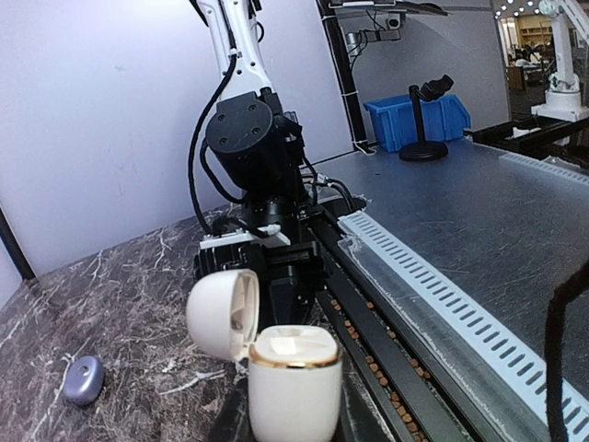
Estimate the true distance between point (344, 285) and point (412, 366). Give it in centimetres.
roughly 13.1 centimetres
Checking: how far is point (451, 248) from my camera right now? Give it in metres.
Estimated at 0.331 metres.
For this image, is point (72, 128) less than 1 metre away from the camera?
yes
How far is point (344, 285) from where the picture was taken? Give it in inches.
Roughly 13.3 inches.
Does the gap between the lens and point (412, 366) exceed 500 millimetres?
no
